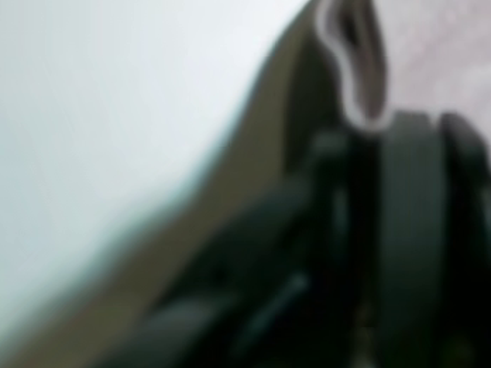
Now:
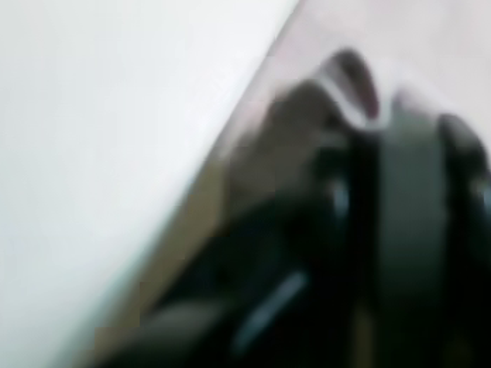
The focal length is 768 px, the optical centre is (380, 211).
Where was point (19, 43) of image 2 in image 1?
out of view
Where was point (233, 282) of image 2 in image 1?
on the gripper
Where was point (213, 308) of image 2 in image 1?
on the gripper
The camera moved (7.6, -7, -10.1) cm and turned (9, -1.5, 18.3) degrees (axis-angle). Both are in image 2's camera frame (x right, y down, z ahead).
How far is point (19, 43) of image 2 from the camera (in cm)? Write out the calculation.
In image 1: out of view, so can't triangulate
Estimated depth ≈ 24.7 cm
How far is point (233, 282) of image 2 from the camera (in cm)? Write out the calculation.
In image 1: it moves with the camera, so can't triangulate
Estimated depth ≈ 8.5 cm
